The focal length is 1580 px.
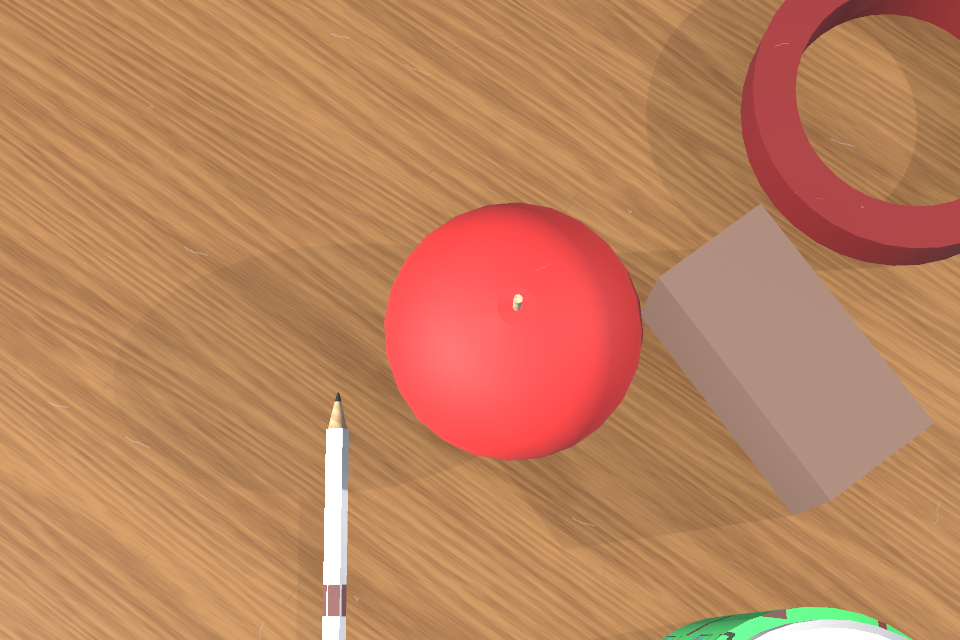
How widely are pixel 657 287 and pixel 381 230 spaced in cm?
10.2

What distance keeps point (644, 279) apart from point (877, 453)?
0.10 metres

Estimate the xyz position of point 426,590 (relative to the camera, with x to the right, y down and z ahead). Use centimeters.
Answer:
(-1.7, 8.7, 50.7)

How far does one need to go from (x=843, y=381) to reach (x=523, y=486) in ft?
0.36

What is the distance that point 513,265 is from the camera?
1.494ft

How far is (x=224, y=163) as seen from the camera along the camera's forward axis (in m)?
0.54

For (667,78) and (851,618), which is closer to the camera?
(851,618)

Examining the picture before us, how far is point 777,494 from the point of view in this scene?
0.51m

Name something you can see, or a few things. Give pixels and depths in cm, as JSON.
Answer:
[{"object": "block", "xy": [781, 362], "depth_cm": 46.8}]

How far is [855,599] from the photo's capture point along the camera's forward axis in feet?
1.67

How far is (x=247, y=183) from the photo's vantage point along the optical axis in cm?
53.4

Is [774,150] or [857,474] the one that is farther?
[774,150]

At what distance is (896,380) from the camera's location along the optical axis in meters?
0.47

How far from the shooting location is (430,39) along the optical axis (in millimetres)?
545

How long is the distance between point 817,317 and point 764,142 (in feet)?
0.23

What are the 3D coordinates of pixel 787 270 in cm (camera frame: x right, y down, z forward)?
(9.2, -1.5, 47.4)

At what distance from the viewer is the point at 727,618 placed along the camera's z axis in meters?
0.44
